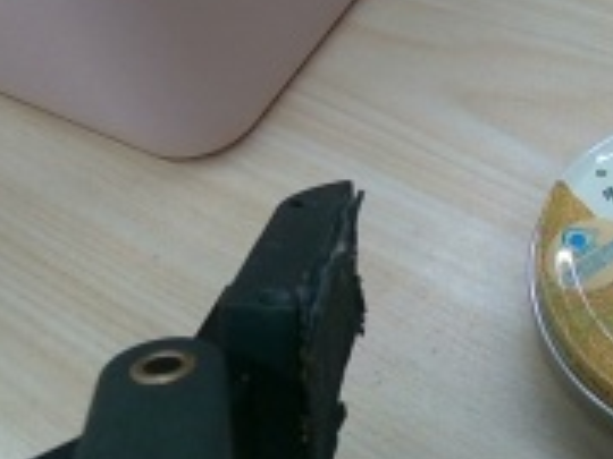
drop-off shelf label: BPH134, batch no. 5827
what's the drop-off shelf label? it's BPH134
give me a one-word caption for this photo gripper
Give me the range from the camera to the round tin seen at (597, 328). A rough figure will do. It's roughly 130 mm from the lens.
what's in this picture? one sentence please a black gripper finger with a ragged edge sits over a pale wood-grain surface, with part of a round printed object on the right and a pinkish rounded corner at the top left.
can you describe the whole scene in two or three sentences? the view looks down on a light wood-grain surface, with a dark gripper part reaching up from the bottom. a pinkish, flat-looking thing with a rounded corner pokes in at the top left. on the right edge there's part of a round, shiny object with a white, gold-brown and blue design.
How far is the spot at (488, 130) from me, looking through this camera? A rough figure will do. The spot at (488, 130) sits about 188 mm away.
